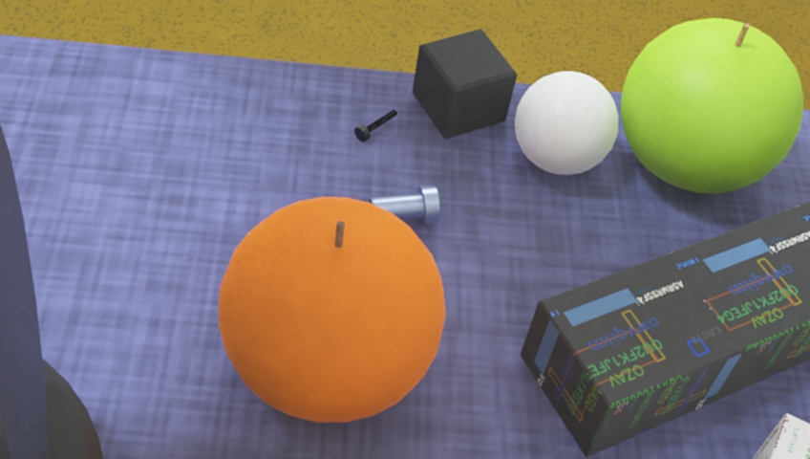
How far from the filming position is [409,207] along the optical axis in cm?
43.2

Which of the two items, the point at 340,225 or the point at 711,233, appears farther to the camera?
the point at 711,233

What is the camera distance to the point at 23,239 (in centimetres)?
29.4

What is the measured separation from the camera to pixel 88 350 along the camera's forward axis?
38.9 cm

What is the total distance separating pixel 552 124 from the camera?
0.437 metres

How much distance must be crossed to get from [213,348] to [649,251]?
179 mm

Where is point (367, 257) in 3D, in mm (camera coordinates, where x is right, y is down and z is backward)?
(-12, 9, -341)

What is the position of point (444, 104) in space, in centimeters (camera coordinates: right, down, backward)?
(1.7, -5.2, -46.1)

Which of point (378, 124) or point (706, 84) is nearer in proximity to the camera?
point (706, 84)

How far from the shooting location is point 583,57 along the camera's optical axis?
4.732 ft

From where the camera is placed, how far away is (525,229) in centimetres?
44.6

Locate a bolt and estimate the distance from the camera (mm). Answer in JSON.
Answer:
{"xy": [366, 130], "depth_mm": 462}

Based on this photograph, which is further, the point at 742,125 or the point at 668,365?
the point at 742,125

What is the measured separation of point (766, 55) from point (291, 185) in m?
0.195

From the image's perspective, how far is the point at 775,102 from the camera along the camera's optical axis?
1.387ft

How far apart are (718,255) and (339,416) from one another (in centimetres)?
15.3

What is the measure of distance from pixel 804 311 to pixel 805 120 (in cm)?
14.7

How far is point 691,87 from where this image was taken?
1.387 ft
